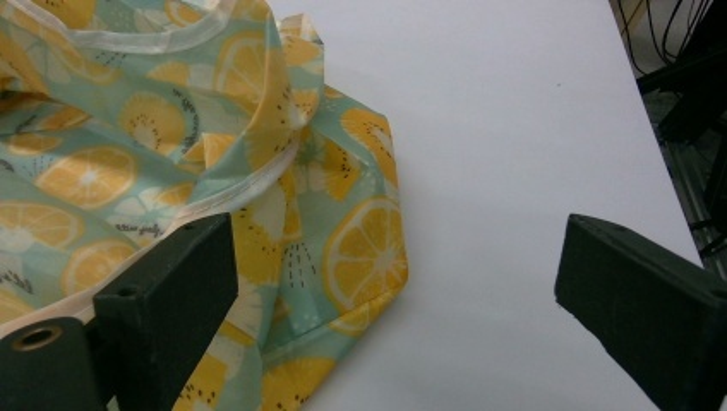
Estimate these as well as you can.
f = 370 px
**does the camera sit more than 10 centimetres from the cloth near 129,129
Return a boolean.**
true

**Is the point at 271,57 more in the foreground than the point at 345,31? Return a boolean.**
true

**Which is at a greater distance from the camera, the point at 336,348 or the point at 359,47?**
the point at 359,47

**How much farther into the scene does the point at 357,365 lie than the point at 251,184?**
3.4 centimetres

